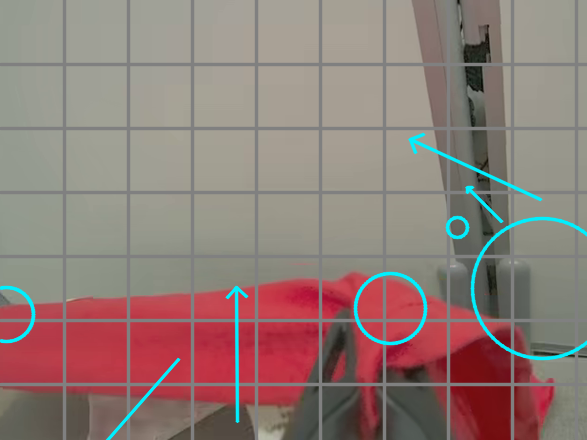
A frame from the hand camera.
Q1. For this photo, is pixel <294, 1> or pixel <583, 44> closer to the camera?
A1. pixel <583, 44>

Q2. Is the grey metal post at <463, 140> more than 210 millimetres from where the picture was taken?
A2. yes

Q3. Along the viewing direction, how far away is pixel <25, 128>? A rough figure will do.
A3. 680 millimetres

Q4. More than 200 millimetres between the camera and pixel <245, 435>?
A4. yes

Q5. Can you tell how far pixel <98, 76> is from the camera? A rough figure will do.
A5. 582 millimetres

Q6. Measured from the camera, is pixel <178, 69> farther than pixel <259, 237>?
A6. no

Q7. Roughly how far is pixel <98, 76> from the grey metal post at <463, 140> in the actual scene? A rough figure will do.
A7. 412 millimetres

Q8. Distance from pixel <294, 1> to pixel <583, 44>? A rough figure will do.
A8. 251 millimetres

